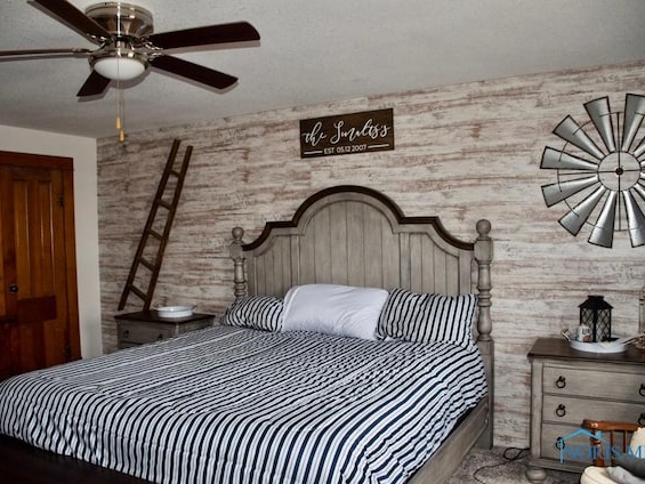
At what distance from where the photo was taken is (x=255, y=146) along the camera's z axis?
4.53 m

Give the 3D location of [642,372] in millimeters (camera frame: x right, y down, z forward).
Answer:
(1635, 669, 2912)

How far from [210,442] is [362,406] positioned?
0.59m

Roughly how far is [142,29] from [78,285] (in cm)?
353

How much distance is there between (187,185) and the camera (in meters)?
4.90

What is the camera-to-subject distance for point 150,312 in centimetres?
483

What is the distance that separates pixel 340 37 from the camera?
8.90 ft

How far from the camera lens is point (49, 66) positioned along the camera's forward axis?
3.09 meters

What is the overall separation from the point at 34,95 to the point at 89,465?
2.52 meters

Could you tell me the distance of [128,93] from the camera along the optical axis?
3712mm

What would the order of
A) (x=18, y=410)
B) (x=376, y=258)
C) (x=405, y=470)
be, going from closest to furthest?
(x=405, y=470) → (x=18, y=410) → (x=376, y=258)

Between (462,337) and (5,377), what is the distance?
3517 millimetres

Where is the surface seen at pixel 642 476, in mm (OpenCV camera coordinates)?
(1084, 796, 1930)

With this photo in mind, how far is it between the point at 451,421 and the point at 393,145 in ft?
6.40

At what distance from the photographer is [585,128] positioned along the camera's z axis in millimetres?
3374

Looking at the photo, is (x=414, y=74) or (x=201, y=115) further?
(x=201, y=115)

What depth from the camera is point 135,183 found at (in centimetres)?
520

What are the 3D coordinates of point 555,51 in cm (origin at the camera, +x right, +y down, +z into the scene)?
(124, -102, 304)

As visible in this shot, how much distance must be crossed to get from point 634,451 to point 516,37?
1.93 m

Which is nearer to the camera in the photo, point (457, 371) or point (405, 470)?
point (405, 470)

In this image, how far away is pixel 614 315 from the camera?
3349 millimetres

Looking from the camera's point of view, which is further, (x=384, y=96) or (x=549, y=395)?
(x=384, y=96)

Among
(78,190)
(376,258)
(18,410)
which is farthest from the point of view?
(78,190)
